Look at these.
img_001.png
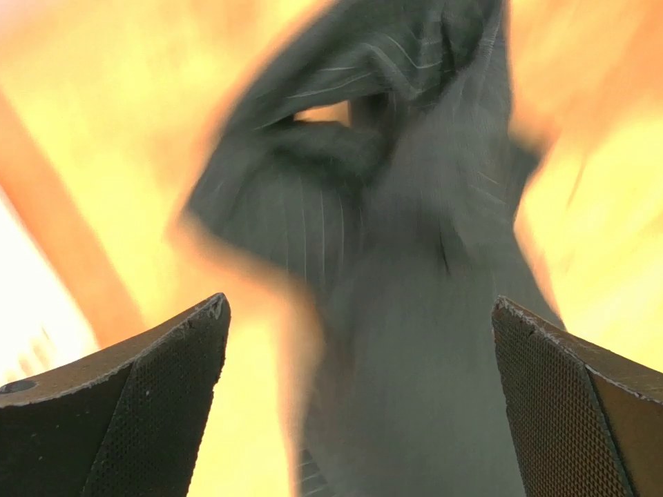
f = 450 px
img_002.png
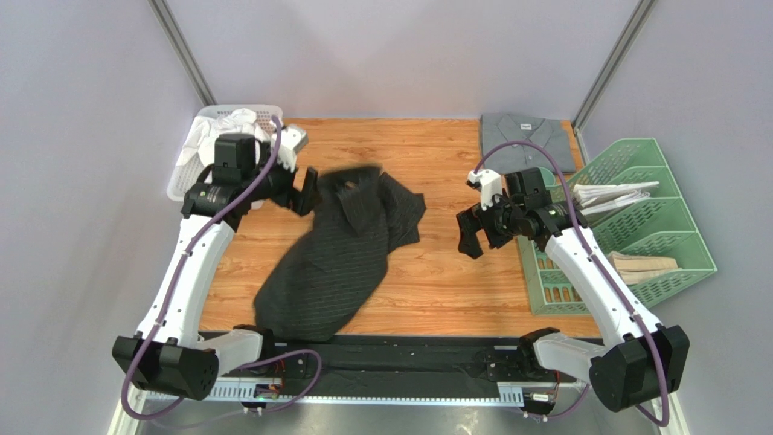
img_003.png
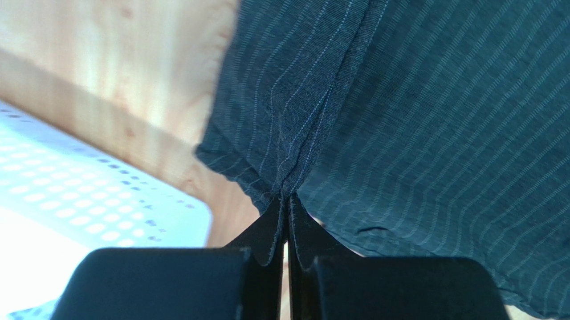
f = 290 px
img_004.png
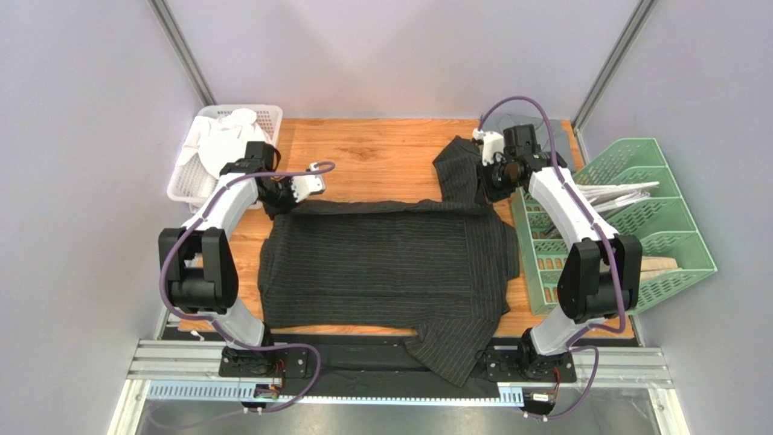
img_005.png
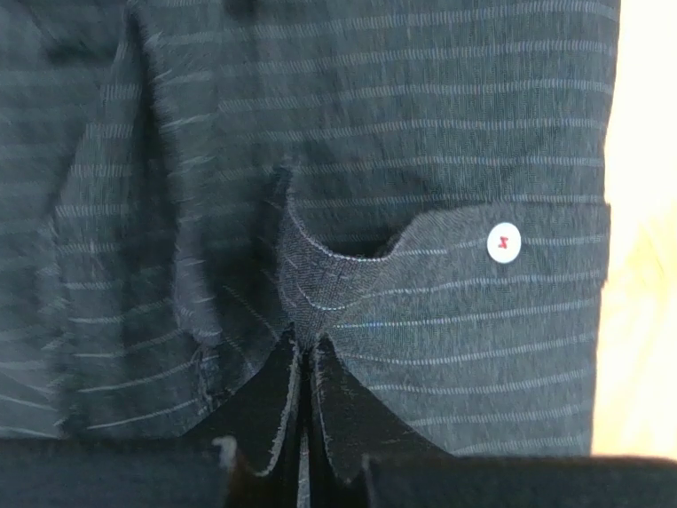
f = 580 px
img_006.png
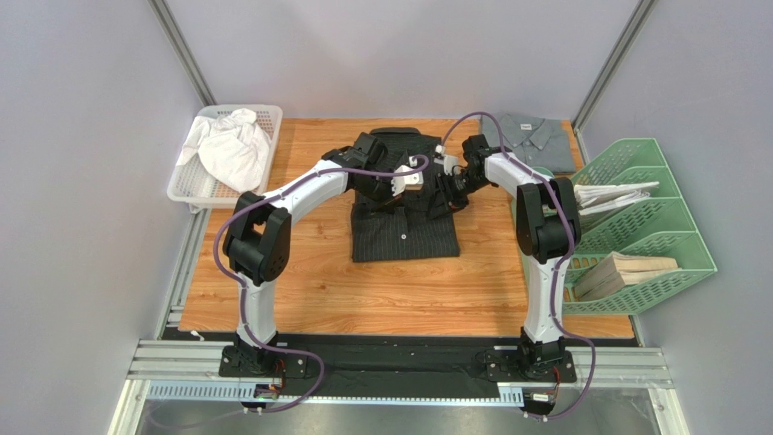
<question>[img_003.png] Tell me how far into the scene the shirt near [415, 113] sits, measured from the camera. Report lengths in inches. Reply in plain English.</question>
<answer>It's roughly 7.3 inches from the lens.</answer>
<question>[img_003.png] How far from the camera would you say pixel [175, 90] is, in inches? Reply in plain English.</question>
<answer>Depth: 8.9 inches.</answer>
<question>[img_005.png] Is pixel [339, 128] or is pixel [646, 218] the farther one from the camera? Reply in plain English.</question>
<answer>Probably pixel [646, 218].</answer>
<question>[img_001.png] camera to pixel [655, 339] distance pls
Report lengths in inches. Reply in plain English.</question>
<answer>Its depth is about 15.4 inches.</answer>
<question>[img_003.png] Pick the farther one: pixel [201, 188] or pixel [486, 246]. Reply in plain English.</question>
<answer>Pixel [201, 188] is more distant.</answer>
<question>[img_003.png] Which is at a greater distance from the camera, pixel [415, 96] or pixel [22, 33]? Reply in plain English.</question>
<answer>Pixel [22, 33] is further.</answer>
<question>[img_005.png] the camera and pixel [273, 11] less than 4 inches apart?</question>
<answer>No.</answer>
